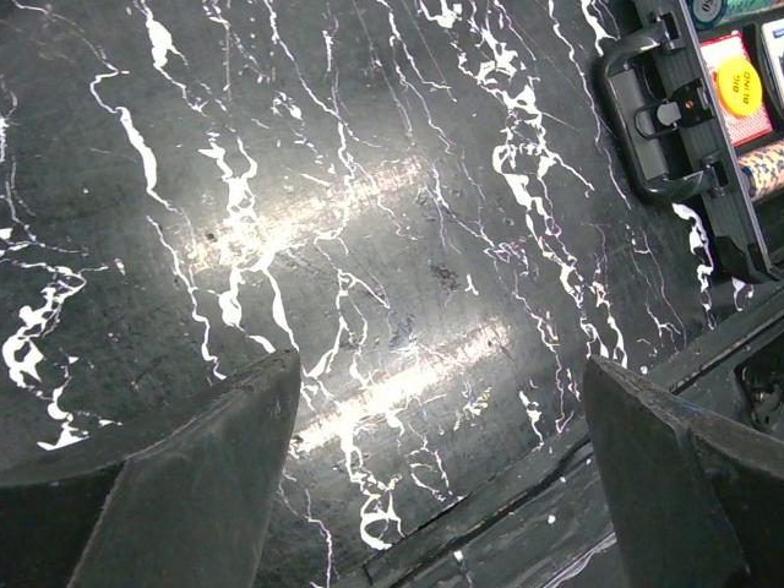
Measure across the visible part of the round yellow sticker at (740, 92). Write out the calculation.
Real size ≈ 4.9 cm
Edges: (732, 57), (746, 116)
Apparent size = sqrt((746 - 732)^2 + (116 - 57)^2) = 61 px
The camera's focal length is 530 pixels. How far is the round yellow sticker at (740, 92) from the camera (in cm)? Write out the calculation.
Distance = focal length * real size / apparent size = 530 * 4.9 / 61 = 42.6 cm
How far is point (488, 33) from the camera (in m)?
0.394
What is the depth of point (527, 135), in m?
0.402
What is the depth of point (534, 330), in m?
0.397
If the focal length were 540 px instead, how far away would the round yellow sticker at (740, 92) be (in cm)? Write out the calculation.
Distance = focal length * real size / apparent size = 540 * 4.9 / 61 = 43.4 cm
